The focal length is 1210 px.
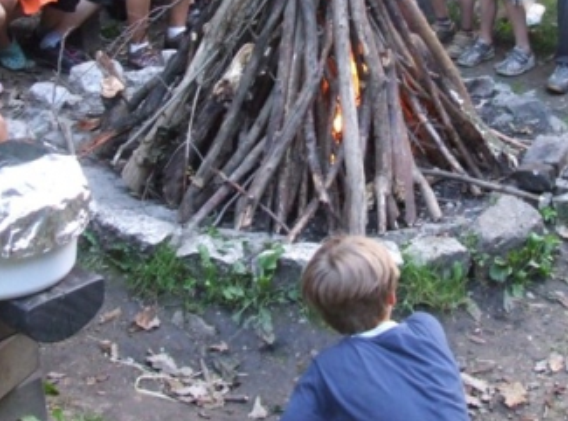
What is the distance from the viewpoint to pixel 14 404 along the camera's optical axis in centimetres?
358

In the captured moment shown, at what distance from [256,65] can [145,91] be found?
73 cm

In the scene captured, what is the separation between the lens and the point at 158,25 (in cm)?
731

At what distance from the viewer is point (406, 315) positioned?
4438mm

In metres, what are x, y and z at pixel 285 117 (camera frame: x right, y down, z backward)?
(0.01, -0.37, -4.87)

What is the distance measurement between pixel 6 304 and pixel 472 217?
219 cm

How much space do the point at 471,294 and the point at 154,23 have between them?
11.2 ft

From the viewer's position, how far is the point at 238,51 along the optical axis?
199 inches

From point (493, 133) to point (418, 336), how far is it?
2.29m

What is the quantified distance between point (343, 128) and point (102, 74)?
1.77 metres

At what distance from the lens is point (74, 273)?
3381 mm

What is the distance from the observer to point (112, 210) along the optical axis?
15.9ft

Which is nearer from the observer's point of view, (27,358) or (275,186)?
(27,358)

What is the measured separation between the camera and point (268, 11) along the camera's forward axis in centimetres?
510

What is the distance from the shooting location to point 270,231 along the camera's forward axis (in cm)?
479

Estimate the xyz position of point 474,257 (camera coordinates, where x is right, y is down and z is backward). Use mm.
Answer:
(723, 177, -4629)

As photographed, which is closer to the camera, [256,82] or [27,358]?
[27,358]

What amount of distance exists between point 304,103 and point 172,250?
0.78 metres

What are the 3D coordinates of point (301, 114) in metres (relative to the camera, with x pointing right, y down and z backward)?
(0.07, -0.38, -4.79)

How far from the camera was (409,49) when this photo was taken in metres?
5.13
